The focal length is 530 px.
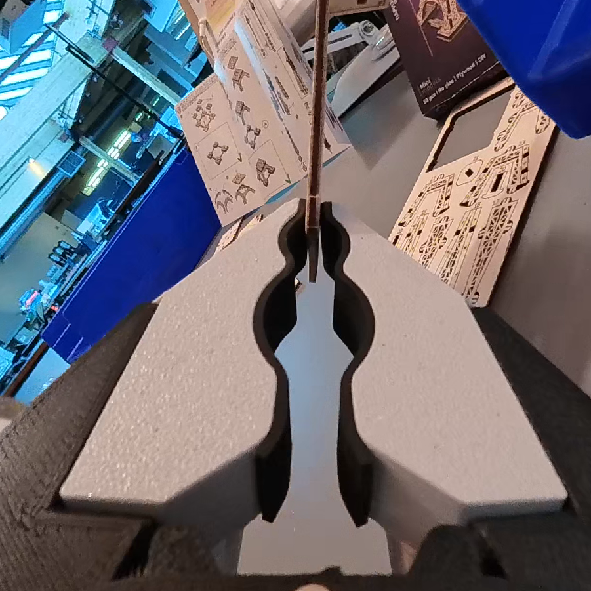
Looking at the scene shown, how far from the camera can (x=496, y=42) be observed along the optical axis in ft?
0.476

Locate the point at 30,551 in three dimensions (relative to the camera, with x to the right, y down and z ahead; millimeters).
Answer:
(-29, 28, 62)

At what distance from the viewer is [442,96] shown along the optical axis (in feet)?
1.002

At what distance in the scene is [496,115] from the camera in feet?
0.879

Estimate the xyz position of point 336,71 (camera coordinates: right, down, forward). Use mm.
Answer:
(59, -308, 686)

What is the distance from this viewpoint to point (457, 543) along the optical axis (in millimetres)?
61

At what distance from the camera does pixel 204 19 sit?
22.73 inches

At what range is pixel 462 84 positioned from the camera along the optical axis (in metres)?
0.292

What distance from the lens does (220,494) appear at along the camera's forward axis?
0.232 ft

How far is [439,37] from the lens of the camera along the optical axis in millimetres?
296

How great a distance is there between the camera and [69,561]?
6.1cm
